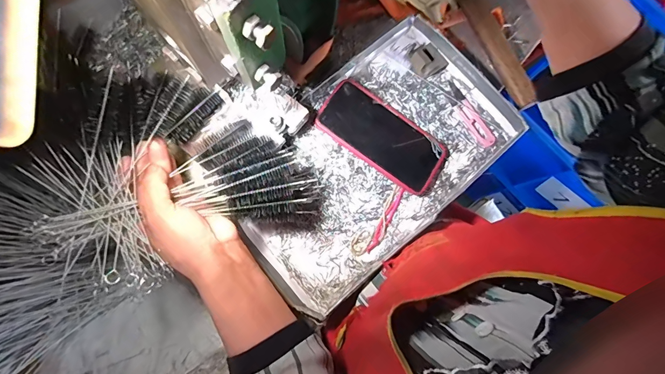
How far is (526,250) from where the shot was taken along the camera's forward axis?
26.7cm

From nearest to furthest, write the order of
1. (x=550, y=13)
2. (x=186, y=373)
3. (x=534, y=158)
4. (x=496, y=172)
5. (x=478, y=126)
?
1. (x=550, y=13)
2. (x=186, y=373)
3. (x=478, y=126)
4. (x=534, y=158)
5. (x=496, y=172)

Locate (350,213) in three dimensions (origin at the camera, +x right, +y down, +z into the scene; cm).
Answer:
(2.2, 3.2, 43.8)

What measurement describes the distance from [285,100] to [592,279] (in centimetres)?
30.8

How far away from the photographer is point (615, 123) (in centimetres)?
31.9

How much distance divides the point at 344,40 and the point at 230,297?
1.183 ft

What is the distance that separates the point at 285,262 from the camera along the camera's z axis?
16.60 inches

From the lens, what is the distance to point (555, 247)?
249 millimetres

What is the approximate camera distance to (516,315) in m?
0.239

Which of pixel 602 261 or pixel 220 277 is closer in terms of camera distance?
pixel 602 261

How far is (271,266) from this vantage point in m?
0.404

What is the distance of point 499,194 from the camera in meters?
1.013

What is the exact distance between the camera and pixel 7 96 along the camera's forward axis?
0.110 metres

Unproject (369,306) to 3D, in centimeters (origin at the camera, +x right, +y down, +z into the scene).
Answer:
(4.1, 13.0, 39.0)

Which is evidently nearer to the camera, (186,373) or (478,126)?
(186,373)

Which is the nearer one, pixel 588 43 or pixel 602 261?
pixel 602 261

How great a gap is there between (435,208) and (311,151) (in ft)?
0.562

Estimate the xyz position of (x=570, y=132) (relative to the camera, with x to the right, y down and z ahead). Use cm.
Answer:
(23.9, -5.4, 35.3)

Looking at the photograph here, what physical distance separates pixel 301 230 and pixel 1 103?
0.336 meters

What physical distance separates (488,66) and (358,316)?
0.369 metres

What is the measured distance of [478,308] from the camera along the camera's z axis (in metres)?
0.287

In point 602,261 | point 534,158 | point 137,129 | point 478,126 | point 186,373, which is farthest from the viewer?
point 534,158

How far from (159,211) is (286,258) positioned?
0.171 metres
